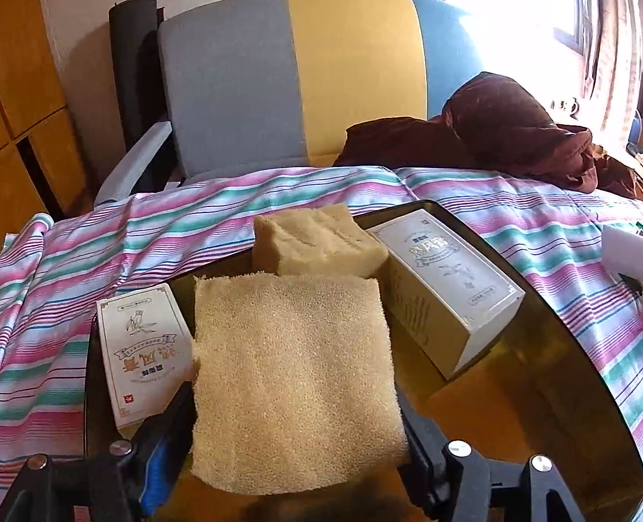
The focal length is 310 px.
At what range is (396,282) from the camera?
0.18 meters

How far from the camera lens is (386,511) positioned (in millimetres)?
121

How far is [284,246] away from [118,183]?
20.09 inches

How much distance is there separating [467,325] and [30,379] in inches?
13.86

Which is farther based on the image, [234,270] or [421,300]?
[234,270]

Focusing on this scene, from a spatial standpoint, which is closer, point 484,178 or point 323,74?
point 484,178

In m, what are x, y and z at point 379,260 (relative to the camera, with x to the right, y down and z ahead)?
(0.034, -0.001, 0.178)

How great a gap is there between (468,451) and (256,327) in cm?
7.6

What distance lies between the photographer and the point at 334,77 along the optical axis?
2.525 feet

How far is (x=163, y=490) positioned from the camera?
0.189 feet

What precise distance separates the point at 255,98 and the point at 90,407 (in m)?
0.85

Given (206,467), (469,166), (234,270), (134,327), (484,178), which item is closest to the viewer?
(206,467)

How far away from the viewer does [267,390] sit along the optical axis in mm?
84

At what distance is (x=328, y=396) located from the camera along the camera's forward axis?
0.09 meters

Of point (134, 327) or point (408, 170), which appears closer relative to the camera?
point (134, 327)

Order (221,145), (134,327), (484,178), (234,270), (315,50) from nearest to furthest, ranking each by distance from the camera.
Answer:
(134,327) → (234,270) → (484,178) → (315,50) → (221,145)

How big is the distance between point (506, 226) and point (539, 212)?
103mm

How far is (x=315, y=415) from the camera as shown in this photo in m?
0.08

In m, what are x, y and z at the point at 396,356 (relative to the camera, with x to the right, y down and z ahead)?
(0.049, 0.060, 0.189)

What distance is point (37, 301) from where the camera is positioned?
0.24 meters

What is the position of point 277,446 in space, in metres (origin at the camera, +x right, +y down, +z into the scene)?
(-0.011, 0.050, 0.072)

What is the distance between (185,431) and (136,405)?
59mm

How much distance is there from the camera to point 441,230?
0.20 m
